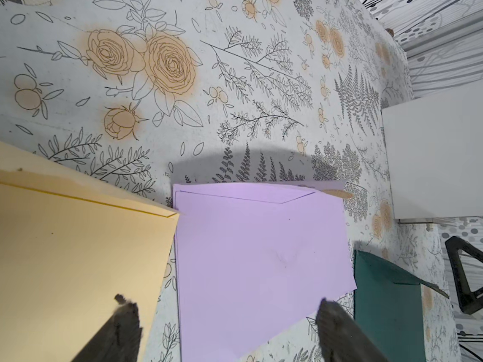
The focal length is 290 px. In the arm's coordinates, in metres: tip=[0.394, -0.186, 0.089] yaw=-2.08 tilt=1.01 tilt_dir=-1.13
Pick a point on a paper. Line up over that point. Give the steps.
Paper: at (259, 241)
Going straight down, the gripper lands at: (124, 290)
Gap right in the image ≈ 0.108 m
Gap up in the image ≈ 0.025 m
Image right, in the arm's axes = (cos(yaw), sin(yaw)) = (cos(-2.08), sin(-2.08)) = (-0.487, -0.873)
Image up, in the arm's axes = (-sin(yaw), cos(yaw)) = (0.873, -0.487)
Move = gap right × image right + gap up × image up = 0.108 × (-0.487, -0.873) + 0.025 × (0.873, -0.487) = (-0.031, -0.106) m
Goal = tip + move = (0.394, -0.186) + (-0.031, -0.106) = (0.363, -0.292) m
Length of the move = √((-0.031)² + (-0.106)²) = 0.110 m
Already lined up (within 0.02 m)? 0.110 ≥ 0.02, so no
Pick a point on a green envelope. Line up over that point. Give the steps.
Green envelope: at (389, 292)
Going straight down, the gripper lands at: (124, 290)
Gap right in the image ≈ 0.357 m
Gap up in the image ≈ -0.033 m
Image right, in the arm's axes = (cos(yaw), sin(yaw)) = (cos(-2.08), sin(-2.08)) = (-0.487, -0.873)
Image up, in the arm's axes = (-sin(yaw), cos(yaw)) = (0.873, -0.487)
Move = gap right × image right + gap up × image up = 0.357 × (-0.487, -0.873) + (-0.033) × (0.873, -0.487) = (-0.203, -0.296) m
Goal = tip + move = (0.394, -0.186) + (-0.203, -0.296) = (0.191, -0.482) m
Length of the move = √((-0.203)² + (-0.296)²) = 0.359 m
Already lined up (within 0.02 m)? 0.359 ≥ 0.02, so no
